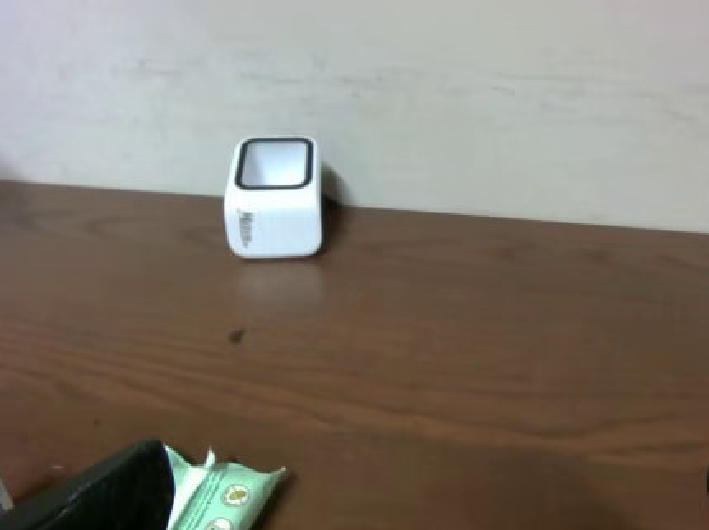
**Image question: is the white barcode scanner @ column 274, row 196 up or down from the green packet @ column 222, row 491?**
up

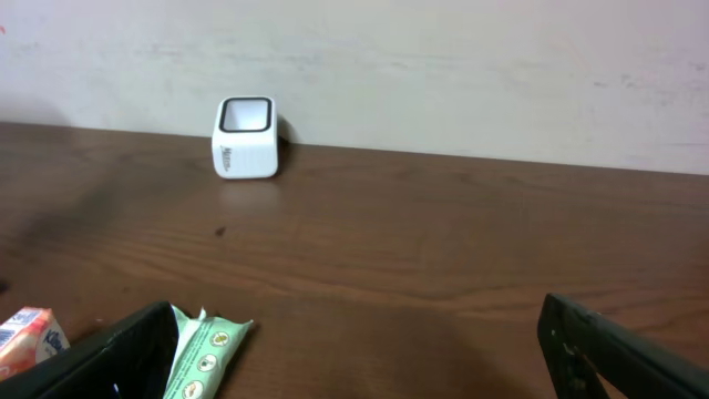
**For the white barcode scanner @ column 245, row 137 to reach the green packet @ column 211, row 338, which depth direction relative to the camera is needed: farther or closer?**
closer

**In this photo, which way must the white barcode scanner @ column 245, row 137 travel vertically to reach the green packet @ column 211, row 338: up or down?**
down

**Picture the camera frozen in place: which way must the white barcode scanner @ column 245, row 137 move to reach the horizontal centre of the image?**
right

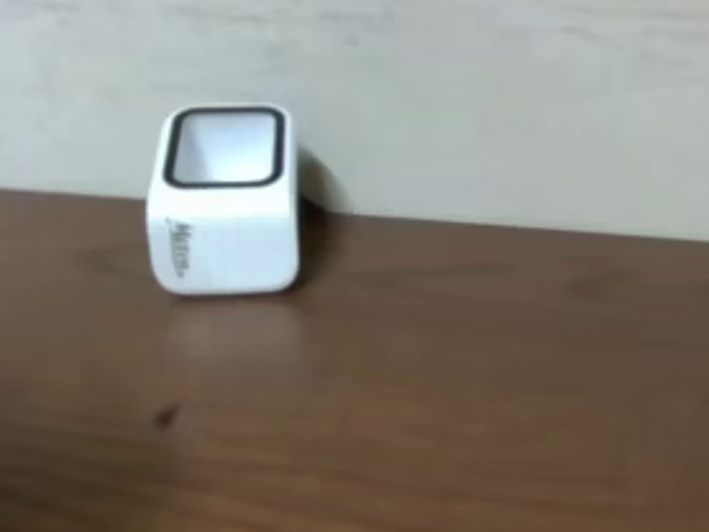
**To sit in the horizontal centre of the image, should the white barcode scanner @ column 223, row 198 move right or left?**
right

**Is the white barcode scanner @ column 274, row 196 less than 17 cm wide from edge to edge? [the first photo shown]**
yes

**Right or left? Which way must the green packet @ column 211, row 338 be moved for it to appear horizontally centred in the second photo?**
right

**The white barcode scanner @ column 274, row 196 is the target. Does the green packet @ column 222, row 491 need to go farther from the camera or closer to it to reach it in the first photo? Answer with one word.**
farther

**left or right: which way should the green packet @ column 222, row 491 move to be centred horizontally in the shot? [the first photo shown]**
right

